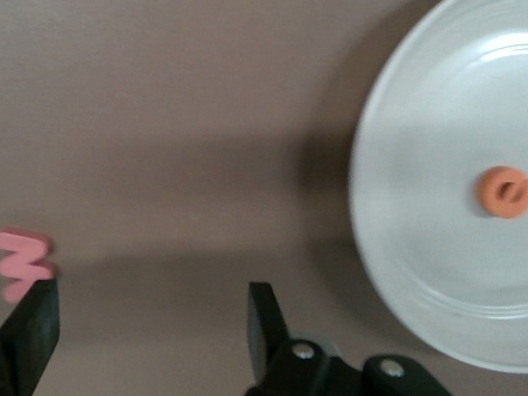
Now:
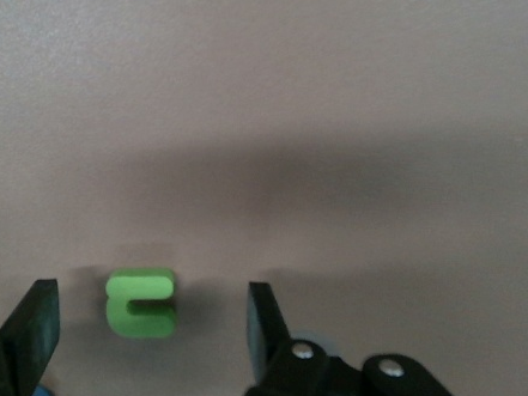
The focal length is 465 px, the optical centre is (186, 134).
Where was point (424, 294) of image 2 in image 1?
[124, 326]
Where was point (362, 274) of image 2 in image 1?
[77, 309]
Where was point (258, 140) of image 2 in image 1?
out of view
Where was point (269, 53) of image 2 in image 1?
[9, 144]
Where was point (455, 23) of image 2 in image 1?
[150, 132]
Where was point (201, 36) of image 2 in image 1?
out of view
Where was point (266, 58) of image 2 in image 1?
[7, 148]
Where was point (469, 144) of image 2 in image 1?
[159, 220]
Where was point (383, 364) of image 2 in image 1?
on the gripper
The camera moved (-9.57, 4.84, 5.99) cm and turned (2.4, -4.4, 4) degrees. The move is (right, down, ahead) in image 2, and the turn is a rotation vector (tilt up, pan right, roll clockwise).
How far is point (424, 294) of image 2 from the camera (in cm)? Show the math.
Same point in image 1: (124, 326)
Lens distortion: small
Corrected for the turn = (124, 326) rotated by (-2.4, 4.4, -4) degrees = (174, 351)
Shift in x = 174 - 424 = -250 px
Pixels from centre = 174 - 186 = -12 px
Depth = (focal length * move right - pixels from centre * move ahead) / shift = (465 * (-9.57) - (-12) * 5.99) / (-250) = (-4450.05 - (-71.88)) / (-250) = -4378.17 / (-250) = 17.5 cm
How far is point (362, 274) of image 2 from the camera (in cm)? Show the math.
Same point in image 1: (77, 309)
Lens distortion: small
Corrected for the turn = (77, 309) rotated by (-2.4, 4.4, -4) degrees = (126, 335)
Shift in x = 126 - 362 = -236 px
Pixels from centre = 126 - 186 = -60 px
Depth = (focal length * move right - pixels from centre * move ahead) / shift = (465 * (-9.57) - (-60) * 5.99) / (-236) = (-4450.05 - (-359.4)) / (-236) = -4090.65 / (-236) = 17.3 cm
